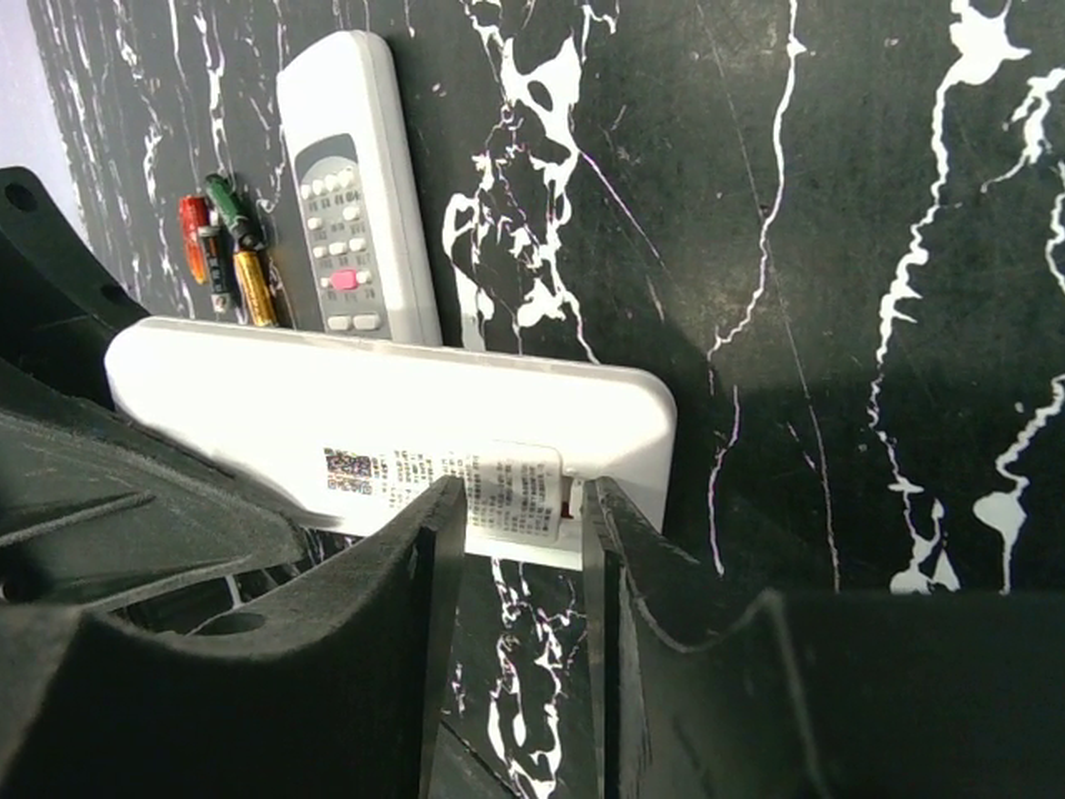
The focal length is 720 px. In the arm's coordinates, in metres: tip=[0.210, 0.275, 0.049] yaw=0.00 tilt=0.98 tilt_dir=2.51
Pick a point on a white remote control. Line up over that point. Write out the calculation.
White remote control: pixel (336, 90)
Where the gripper would land: (533, 486)
Error right in the picture ≈ -0.103 m
Error up in the picture ≈ 0.081 m
Picture right, in the arm's axes = (cos(yaw), sin(yaw)) = (cos(0.00), sin(0.00)) = (1.000, 0.000)
Picture up, in the arm's axes = (-sin(yaw), cos(yaw)) = (0.000, 1.000)
Move = error right × picture right + error up × picture up = -0.103 × (1.000, 0.000) + 0.081 × (0.000, 1.000) = (-0.103, 0.081) m
Target = tip + move = (0.210, 0.275) + (-0.103, 0.081) = (0.107, 0.356) m
Distance to move = √((-0.103)² + 0.081²) = 0.131 m
Already lined up (within 0.02 m)? 0.131 ≥ 0.02, so no
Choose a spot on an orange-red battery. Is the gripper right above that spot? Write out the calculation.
Orange-red battery: pixel (190, 207)
Where the gripper would land: (533, 486)
Error right in the picture ≈ -0.291 m
Error up in the picture ≈ 0.036 m
Picture right, in the arm's axes = (cos(yaw), sin(yaw)) = (cos(0.00), sin(0.00)) = (1.000, 0.000)
Picture up, in the arm's axes = (-sin(yaw), cos(yaw)) = (0.000, 1.000)
Move = error right × picture right + error up × picture up = -0.291 × (1.000, 0.000) + 0.036 × (0.000, 1.000) = (-0.291, 0.036) m
Target = tip + move = (0.210, 0.275) + (-0.291, 0.036) = (-0.081, 0.311) m
Distance to move = √((-0.291)² + 0.036²) = 0.293 m
Lined up (within 0.02 m)? 0.293 ≥ 0.02, so no
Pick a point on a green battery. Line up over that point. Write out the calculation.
Green battery: pixel (240, 223)
Where the gripper would land: (533, 486)
Error right in the picture ≈ -0.227 m
Error up in the picture ≈ 0.033 m
Picture right, in the arm's axes = (cos(yaw), sin(yaw)) = (cos(0.00), sin(0.00)) = (1.000, 0.000)
Picture up, in the arm's axes = (-sin(yaw), cos(yaw)) = (0.000, 1.000)
Move = error right × picture right + error up × picture up = -0.227 × (1.000, 0.000) + 0.033 × (0.000, 1.000) = (-0.227, 0.033) m
Target = tip + move = (0.210, 0.275) + (-0.227, 0.033) = (-0.017, 0.308) m
Distance to move = √((-0.227)² + 0.033²) = 0.229 m
Already lined up (within 0.02 m)? 0.229 ≥ 0.02, so no
